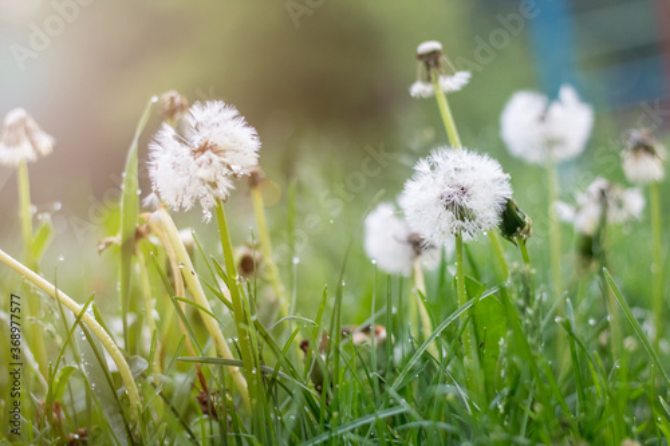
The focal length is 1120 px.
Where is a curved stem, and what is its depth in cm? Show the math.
Position in the image: (237, 302)
Opposite edges: (219, 200), (253, 398)
Apparent size = sqrt((253 - 219)^2 + (398 - 200)^2) = 201 px
Actual size ≈ 7.7 cm
Depth = focal length * actual size / apparent size = 1120 * 7.7 / 201 = 42.9 cm
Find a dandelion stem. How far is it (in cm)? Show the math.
Position in the image: (32, 265)
Opposite edges: (22, 161), (43, 375)
Apparent size = sqrt((43 - 22)^2 + (375 - 161)^2) = 215 px
Actual size ≈ 9.7 cm
Depth = focal length * actual size / apparent size = 1120 * 9.7 / 215 = 50.5 cm
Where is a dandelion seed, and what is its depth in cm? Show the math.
Position in the image: (203, 157)
Opposite edges: (161, 196), (243, 118)
Apparent size = sqrt((243 - 161)^2 + (196 - 118)^2) = 113 px
Actual size ≈ 4.2 cm
Depth = focal length * actual size / apparent size = 1120 * 4.2 / 113 = 41.6 cm
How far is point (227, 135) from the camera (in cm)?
41.8
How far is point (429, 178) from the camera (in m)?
0.440
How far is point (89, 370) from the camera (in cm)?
45.4
